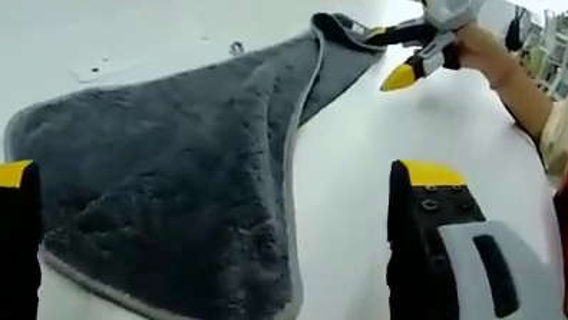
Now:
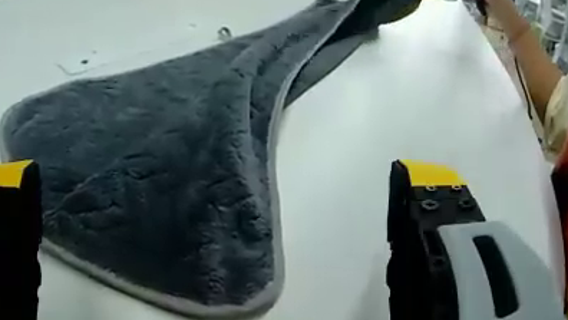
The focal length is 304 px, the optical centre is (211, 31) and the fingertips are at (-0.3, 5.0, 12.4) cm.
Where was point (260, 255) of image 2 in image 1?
[278, 277]
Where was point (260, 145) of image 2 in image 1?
[276, 165]
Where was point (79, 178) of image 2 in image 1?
[91, 195]
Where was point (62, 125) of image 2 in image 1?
[72, 136]
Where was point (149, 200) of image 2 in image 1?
[165, 220]
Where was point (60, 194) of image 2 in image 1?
[71, 210]
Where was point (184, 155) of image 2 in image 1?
[201, 175]
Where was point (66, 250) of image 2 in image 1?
[78, 270]
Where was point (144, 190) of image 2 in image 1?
[159, 210]
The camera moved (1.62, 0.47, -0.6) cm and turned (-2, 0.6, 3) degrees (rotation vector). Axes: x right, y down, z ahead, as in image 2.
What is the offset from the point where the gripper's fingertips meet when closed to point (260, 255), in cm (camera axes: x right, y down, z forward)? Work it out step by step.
Match in image 1: (278, 277)
Lens distortion: too large to triangulate
Estimated depth ≈ 14.1 cm
Right of the camera ≈ 2.9 cm
Down from the camera ≈ 13.1 cm
From the fingertips = (right, down, depth) - fingertips = (2.9, 13.1, 14.1) - (-0.3, 5.0, 12.4) = (3.2, 8.1, 1.7) cm
Between the fingers? no
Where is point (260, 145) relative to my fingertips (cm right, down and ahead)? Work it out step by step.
Match in image 1: (276, 165)
Lens distortion: too large to triangulate
Estimated depth ≈ 24.0 cm
Right of the camera ≈ 4.1 cm
Down from the camera ≈ 9.5 cm
From the fingertips = (right, down, depth) - fingertips = (4.1, 9.5, 24.0) - (-0.3, 5.0, 12.4) = (4.4, 4.5, 11.6) cm
Between the fingers? no
